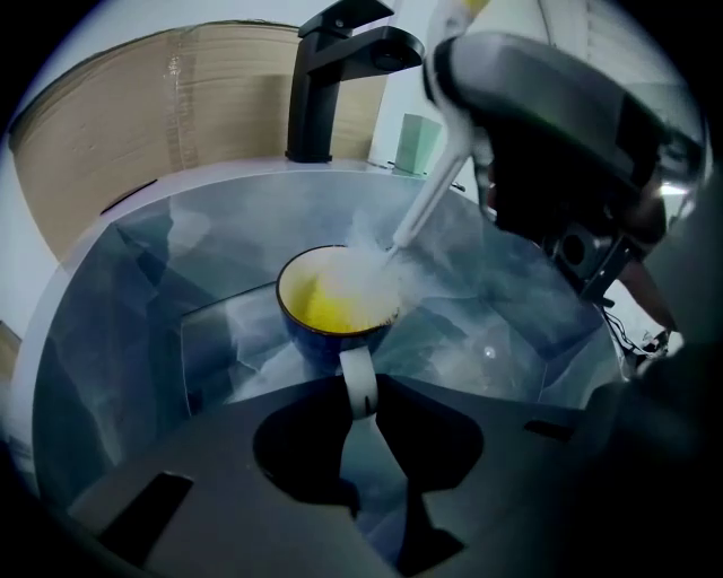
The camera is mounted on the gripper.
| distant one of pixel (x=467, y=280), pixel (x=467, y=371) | pixel (x=467, y=280) |
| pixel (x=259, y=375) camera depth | 5.3 in |
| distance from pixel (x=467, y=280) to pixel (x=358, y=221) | 8.3 in |
